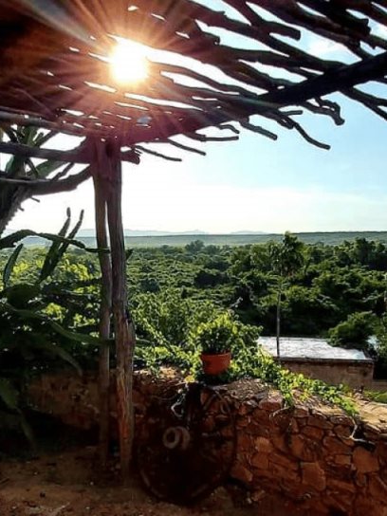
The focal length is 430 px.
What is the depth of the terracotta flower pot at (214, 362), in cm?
275.6
